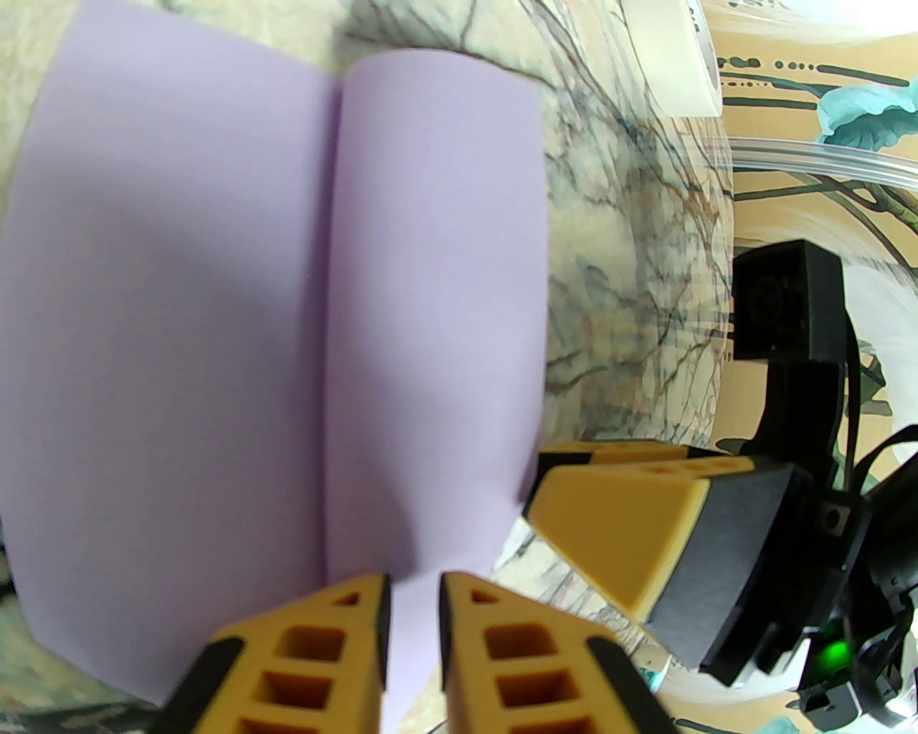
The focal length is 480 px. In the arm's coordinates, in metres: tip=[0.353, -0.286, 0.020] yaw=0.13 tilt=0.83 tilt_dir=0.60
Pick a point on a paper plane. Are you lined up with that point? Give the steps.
Paper plane: at (214, 323)
Spot straight below the gripper: (390, 573)
Error right in the picture ~ -0.028 m
Error up in the picture ~ 0.052 m
Picture right, in the arm's axes = (cos(yaw), sin(yaw)) = (cos(0.13), sin(0.13)) = (0.992, 0.130)
Picture up, in the arm's axes = (-sin(yaw), cos(yaw)) = (-0.130, 0.992)
Move = error right * picture right + error up * picture up = -0.028 * (0.992, 0.130) + 0.052 * (-0.130, 0.992) = (-0.035, 0.048) m
Target = tip + move = (0.353, -0.286) + (-0.035, 0.048) = (0.318, -0.238) m
Length of the move = sqrt((-0.035)**2 + 0.048**2) = 0.059 m
Lined up (within 0.02 m)? 0.059 >= 0.02, so no
